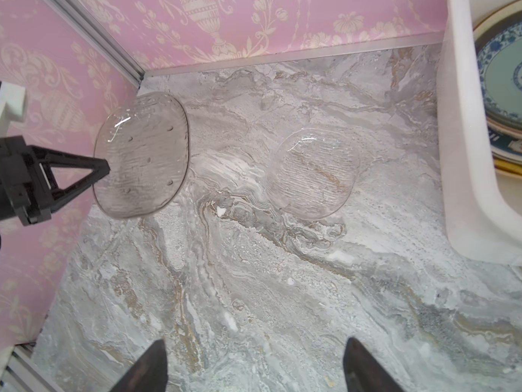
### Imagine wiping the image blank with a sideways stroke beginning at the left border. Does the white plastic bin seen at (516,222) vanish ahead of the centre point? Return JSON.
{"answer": "no"}

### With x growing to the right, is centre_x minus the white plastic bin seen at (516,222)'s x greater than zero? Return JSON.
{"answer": "no"}

